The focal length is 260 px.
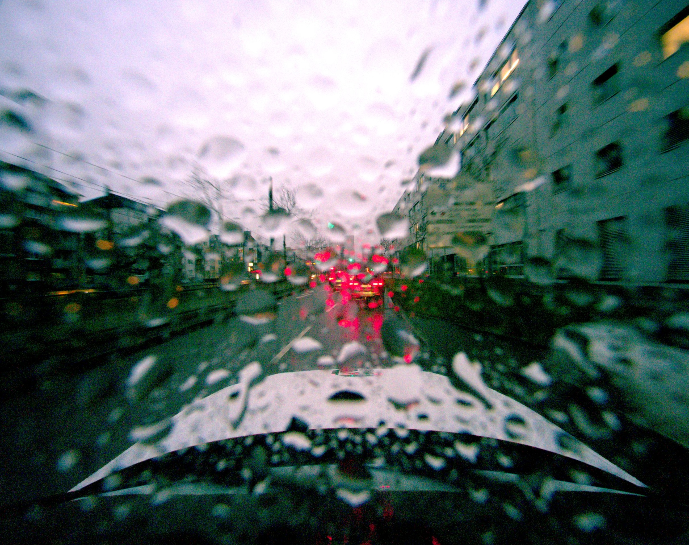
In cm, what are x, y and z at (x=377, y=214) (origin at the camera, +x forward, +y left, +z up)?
(1031, -110, 221)

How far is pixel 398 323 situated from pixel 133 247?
5614cm

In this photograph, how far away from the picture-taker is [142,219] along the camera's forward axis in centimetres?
5056

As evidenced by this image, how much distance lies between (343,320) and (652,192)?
45.5 feet

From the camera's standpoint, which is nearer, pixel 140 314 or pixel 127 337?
pixel 127 337

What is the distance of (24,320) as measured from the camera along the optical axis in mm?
4183

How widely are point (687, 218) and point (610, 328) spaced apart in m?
12.9

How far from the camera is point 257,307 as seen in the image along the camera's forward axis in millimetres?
11791

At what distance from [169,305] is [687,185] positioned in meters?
18.2

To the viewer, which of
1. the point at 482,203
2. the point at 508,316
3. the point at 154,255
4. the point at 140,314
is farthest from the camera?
the point at 154,255

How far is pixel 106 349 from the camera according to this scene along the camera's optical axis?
4.95 metres

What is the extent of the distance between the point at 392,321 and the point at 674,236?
11.4 m

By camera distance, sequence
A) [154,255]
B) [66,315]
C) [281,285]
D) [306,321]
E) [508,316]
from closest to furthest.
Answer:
[66,315] < [508,316] < [306,321] < [281,285] < [154,255]

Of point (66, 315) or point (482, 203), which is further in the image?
point (482, 203)

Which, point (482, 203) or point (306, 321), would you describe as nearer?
point (306, 321)

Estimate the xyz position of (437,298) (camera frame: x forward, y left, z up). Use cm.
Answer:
(1171, -401, -122)

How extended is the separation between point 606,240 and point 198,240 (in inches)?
3094

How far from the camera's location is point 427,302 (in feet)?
34.5

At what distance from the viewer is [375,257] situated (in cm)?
1252

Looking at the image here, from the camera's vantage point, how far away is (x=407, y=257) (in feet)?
34.1

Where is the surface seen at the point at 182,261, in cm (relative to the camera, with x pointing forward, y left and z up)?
(6195, 4016, 220)

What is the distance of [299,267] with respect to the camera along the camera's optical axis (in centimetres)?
2629

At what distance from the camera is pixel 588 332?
253 cm
